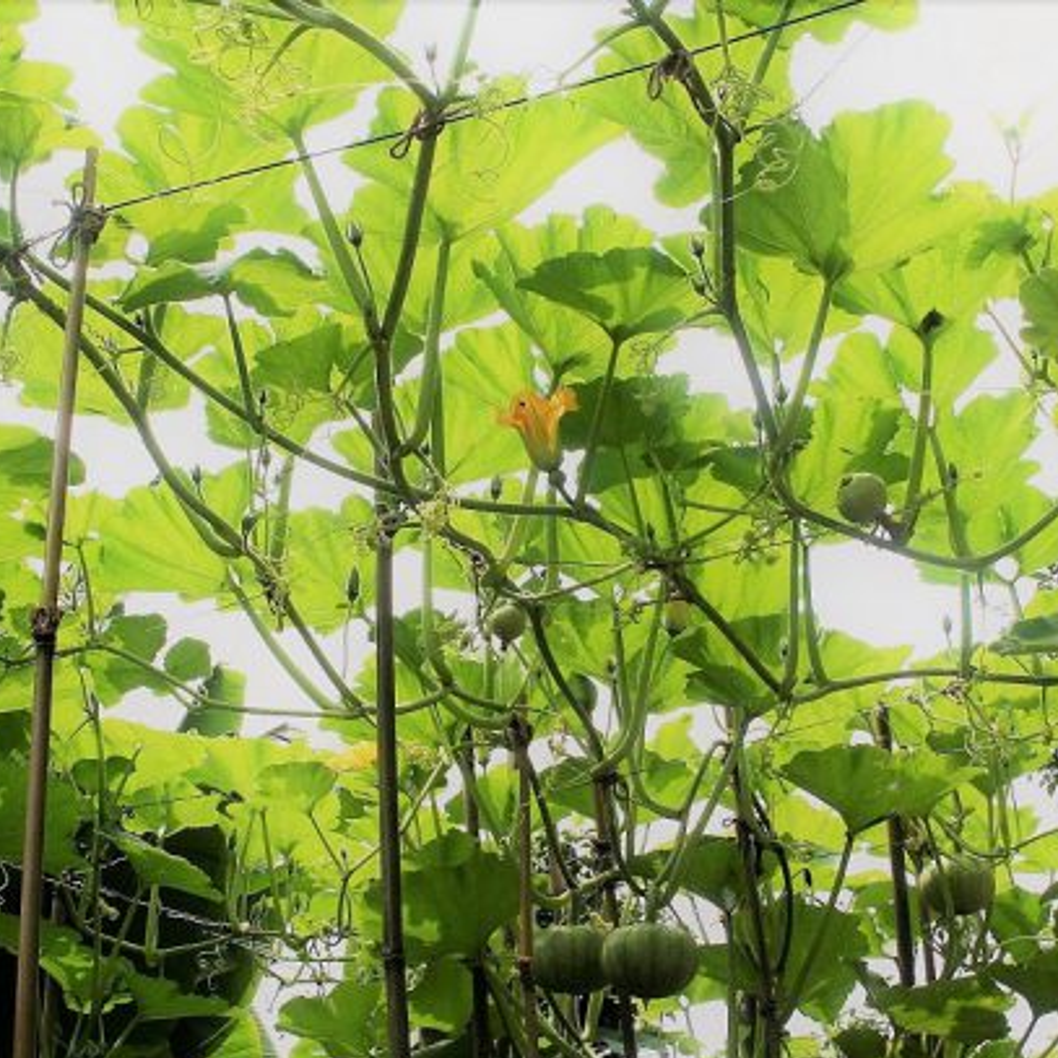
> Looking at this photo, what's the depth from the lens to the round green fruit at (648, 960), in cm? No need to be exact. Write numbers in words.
Three hundred thirty-three centimetres
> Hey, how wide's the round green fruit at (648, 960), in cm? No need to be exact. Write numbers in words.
Fourteen centimetres
